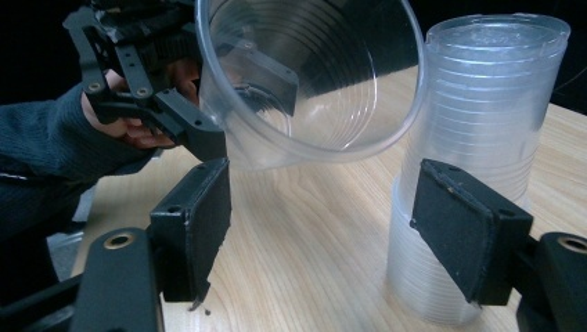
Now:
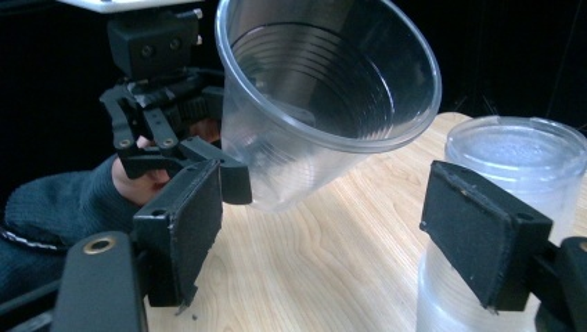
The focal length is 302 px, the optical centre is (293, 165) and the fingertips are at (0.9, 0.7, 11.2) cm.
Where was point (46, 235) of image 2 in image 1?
[14, 165]
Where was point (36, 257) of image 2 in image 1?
[5, 188]
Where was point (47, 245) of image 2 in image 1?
[16, 176]
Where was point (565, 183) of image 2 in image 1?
[541, 66]
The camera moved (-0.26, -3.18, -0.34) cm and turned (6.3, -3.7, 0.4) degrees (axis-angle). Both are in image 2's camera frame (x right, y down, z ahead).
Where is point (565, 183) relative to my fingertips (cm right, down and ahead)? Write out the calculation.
Same point in image 1: (541, 66)
Lens distortion: small
Corrected for the turn = (541, 66) rotated by (-6.3, 3.7, -0.4) degrees = (566, 95)
Disparity in y = 95 − 183 = -88 px
Pixels from centre = 95 − 165 = -70 px
Depth = (focal length × move down − pixels from centre × move ahead) / disparity = (302 × (-3.18) − (-70) × (-0.34)) / (-88) = (-960.36 − 23.8) / (-88) = -984.16 / (-88) = 11.2 cm
Right of the camera = (x − centre x) × depth / focal length = (565 − 293) × 11.2 / 302 = 10.1 cm
Down from the camera = (y − centre y) × depth / focal length = (183 − 165) × 11.2 / 302 = 0.7 cm
From the fingertips = (right, down, depth) − fingertips = (10.1, 0.7, 11.2) − (0.9, 0.7, 11.2) = (9.2, 0.0, 0.0) cm
Between the fingers? no
